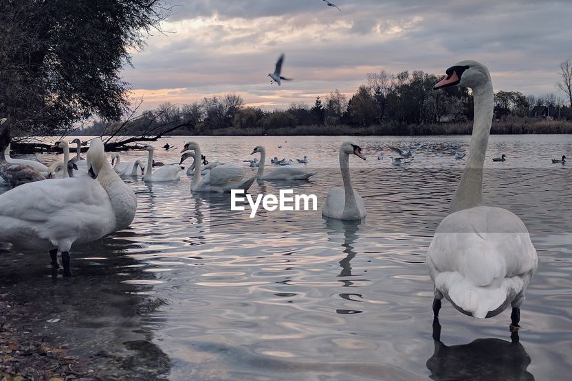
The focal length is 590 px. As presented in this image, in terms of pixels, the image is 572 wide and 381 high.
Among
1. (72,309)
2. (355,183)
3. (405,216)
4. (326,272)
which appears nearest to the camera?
(72,309)

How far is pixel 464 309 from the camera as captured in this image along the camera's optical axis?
388cm

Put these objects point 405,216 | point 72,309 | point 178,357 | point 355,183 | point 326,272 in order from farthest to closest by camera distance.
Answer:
1. point 355,183
2. point 405,216
3. point 326,272
4. point 72,309
5. point 178,357

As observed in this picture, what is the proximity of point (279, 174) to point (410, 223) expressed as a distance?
10047 millimetres

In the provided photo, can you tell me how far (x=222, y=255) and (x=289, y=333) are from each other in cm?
377

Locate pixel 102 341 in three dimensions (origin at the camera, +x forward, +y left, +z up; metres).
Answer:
(4.98, 1.49, -1.24)

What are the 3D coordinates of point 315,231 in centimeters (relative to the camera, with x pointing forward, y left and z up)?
(1067, -54, -73)

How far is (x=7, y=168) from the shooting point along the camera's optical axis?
15.4 m

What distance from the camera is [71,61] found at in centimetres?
1808

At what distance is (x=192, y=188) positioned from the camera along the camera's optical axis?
18496 millimetres

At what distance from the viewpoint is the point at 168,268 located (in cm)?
786

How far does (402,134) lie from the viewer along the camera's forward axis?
78.9 meters

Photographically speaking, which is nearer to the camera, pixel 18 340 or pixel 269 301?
pixel 18 340

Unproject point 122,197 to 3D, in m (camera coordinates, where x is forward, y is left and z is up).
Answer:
(7.98, 2.13, -0.09)

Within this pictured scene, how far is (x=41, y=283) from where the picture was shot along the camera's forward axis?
706 centimetres

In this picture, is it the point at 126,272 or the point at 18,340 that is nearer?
the point at 18,340

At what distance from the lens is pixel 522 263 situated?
4.24 metres

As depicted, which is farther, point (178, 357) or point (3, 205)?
point (3, 205)

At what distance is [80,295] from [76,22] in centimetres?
1321

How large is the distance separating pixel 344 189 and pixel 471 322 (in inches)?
267

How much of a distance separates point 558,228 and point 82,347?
26.0 feet

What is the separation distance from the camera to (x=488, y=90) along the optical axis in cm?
601

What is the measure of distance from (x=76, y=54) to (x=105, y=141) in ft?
19.7
